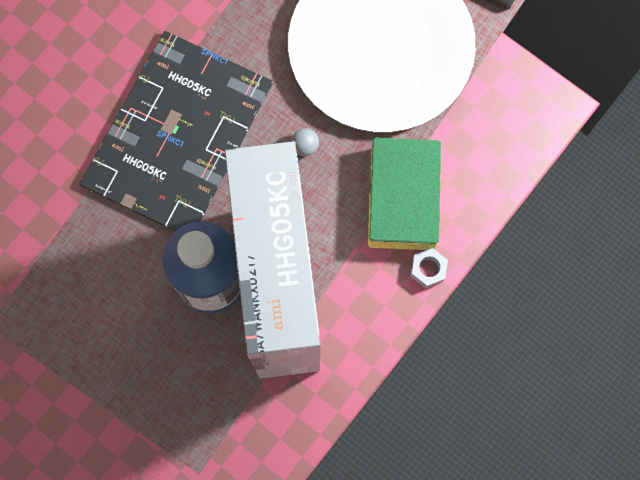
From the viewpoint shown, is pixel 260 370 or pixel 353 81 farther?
pixel 353 81

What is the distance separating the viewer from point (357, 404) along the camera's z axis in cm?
106.2

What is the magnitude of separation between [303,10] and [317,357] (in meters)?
0.377

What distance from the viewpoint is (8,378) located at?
1066mm

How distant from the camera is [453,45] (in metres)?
1.126

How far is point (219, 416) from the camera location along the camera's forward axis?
1059 mm

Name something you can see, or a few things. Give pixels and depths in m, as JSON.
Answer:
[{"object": "nut", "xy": [437, 260], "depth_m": 1.078}, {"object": "bottle", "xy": [202, 266], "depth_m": 0.953}]

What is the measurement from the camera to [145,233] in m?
1.096

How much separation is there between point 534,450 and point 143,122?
3.693 feet

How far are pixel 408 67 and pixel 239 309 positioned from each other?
29.8cm

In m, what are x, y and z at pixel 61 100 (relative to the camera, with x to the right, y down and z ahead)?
(-0.261, -0.141, 1.126)

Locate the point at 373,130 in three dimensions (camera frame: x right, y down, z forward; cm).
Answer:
(5.3, -10.8, 109.8)

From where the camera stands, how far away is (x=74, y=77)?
3.710 ft

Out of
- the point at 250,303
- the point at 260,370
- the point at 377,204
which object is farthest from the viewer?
the point at 377,204

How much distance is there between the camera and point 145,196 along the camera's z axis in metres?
1.095

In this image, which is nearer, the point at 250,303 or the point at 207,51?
the point at 250,303

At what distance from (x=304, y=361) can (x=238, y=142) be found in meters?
0.255

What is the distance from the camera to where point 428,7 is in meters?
1.138
